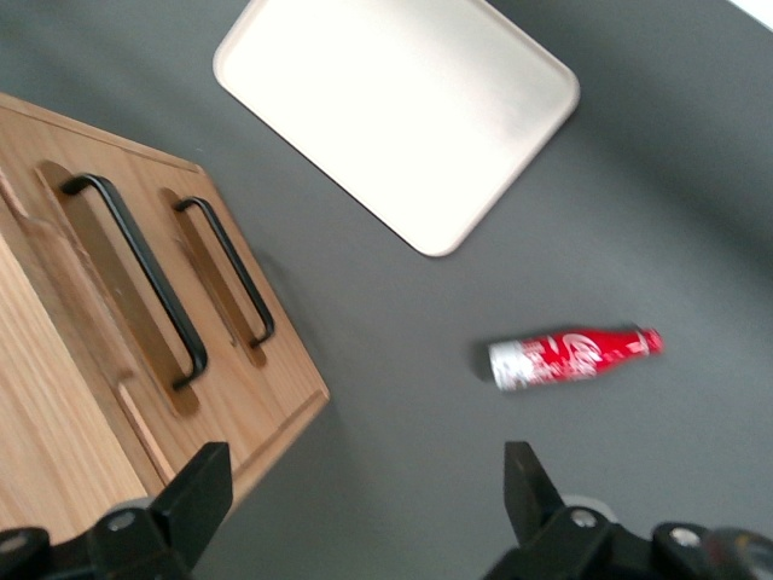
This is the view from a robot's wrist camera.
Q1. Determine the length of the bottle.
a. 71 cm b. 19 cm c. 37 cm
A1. b. 19 cm

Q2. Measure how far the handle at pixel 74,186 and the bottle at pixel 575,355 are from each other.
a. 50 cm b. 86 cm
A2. a. 50 cm

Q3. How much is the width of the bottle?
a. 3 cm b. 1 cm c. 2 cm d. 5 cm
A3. d. 5 cm

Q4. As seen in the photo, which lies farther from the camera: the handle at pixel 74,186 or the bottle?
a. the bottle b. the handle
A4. a. the bottle

